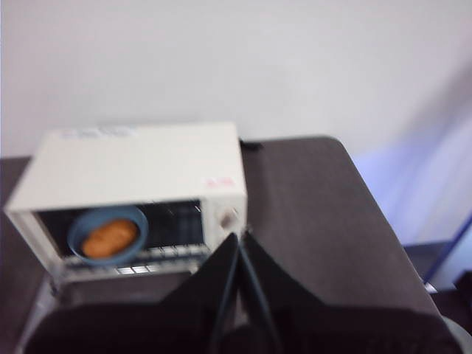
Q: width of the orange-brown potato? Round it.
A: approx. 0.05 m
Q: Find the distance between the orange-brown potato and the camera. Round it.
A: approx. 0.53 m
